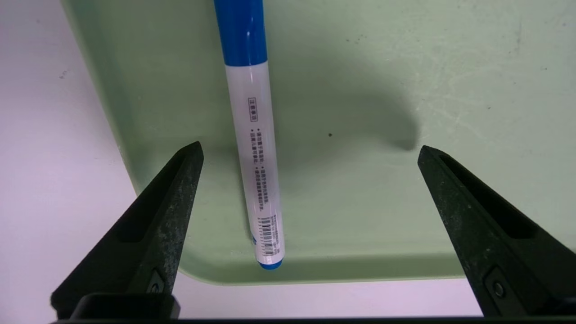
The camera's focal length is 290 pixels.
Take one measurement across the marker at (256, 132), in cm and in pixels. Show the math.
True size ≈ 1.5 cm
Opposite edges: (236, 135), (273, 130)
Size in pixels = √((273 − 236)² + (135 − 130)²) = 37 px
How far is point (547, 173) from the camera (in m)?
0.141
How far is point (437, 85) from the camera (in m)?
0.119
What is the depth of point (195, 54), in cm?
11.2
